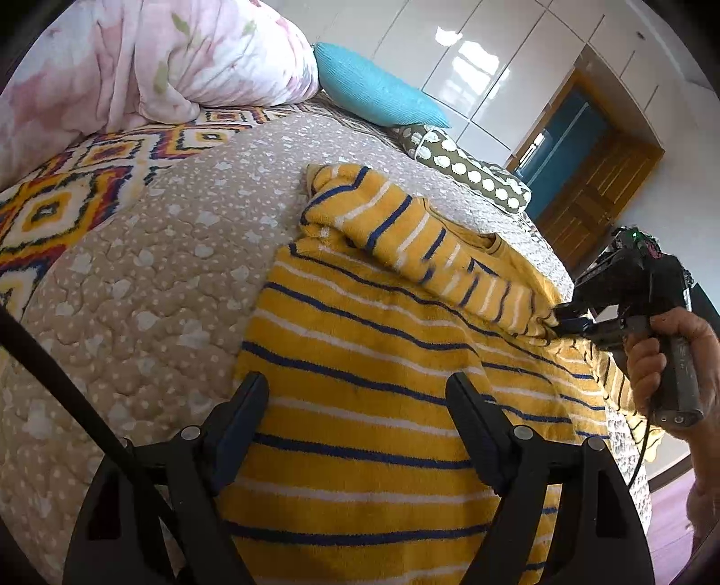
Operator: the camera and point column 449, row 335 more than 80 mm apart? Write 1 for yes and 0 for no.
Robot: 1
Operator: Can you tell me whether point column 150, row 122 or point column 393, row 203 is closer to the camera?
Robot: Pretty sure it's point column 393, row 203.
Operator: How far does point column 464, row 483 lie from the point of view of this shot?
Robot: It's 126 mm away.
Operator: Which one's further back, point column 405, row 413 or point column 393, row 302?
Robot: Looks like point column 393, row 302.
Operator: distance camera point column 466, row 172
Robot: That's 644 mm.
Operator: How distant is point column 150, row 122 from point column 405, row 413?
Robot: Estimated: 472 mm.
